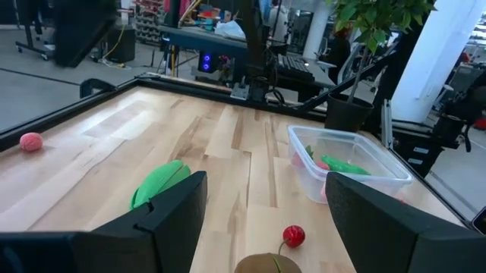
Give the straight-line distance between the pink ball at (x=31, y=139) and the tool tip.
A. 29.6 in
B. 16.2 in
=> B.
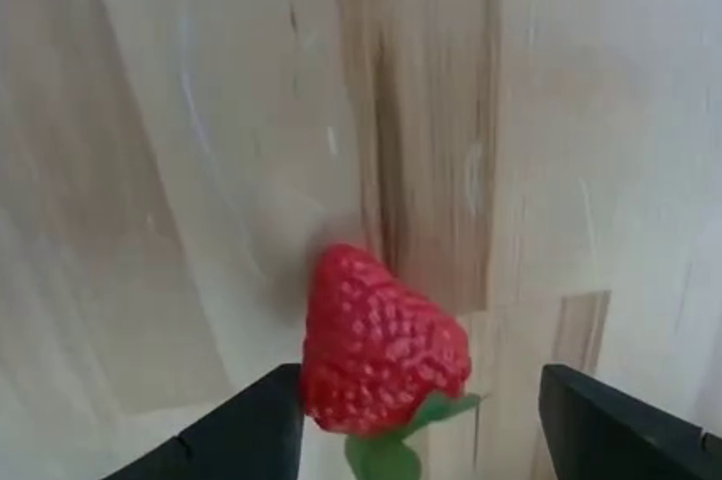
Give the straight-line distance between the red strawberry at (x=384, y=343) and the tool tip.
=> 0.7 in.
